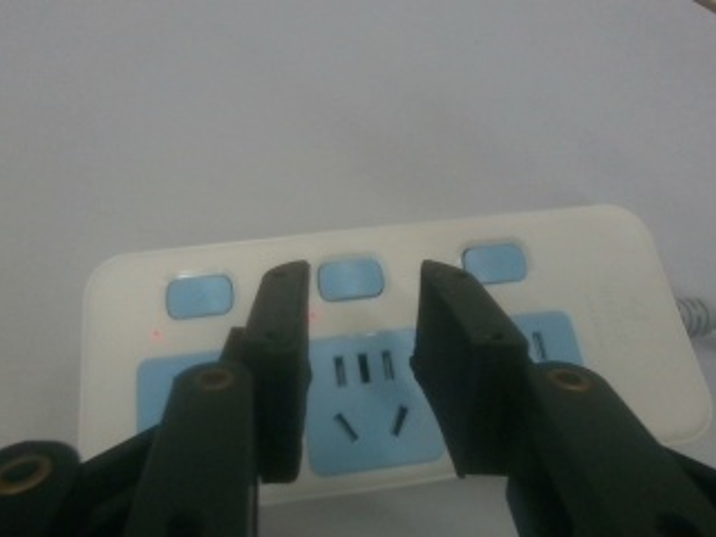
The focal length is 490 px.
[INFO] depth reading for the power strip @ [620, 303]: 14.3cm.
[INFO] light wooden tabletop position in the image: Not visible.
[INFO] point [289, 408] depth from viewpoint: 7.4cm.
[INFO] point [350, 115] distance from viewpoint: 19.1cm.
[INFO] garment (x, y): Can't see any garment.
